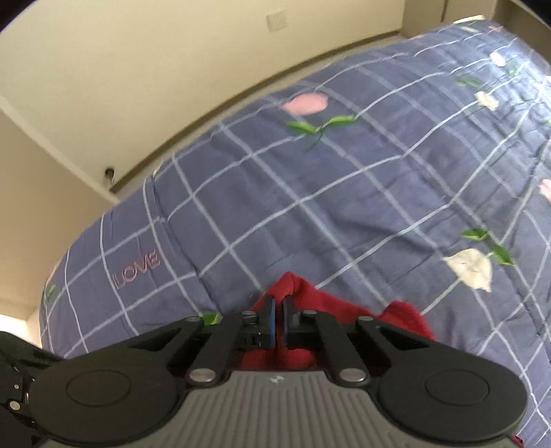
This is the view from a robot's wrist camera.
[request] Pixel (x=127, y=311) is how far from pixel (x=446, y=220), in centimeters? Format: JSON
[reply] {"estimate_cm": 30.7}
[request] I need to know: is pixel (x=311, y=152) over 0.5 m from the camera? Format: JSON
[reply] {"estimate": false}
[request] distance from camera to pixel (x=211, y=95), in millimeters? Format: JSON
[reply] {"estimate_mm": 926}
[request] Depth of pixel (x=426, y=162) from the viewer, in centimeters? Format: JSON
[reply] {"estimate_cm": 21.8}
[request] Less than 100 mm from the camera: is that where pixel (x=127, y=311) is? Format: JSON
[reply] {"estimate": false}
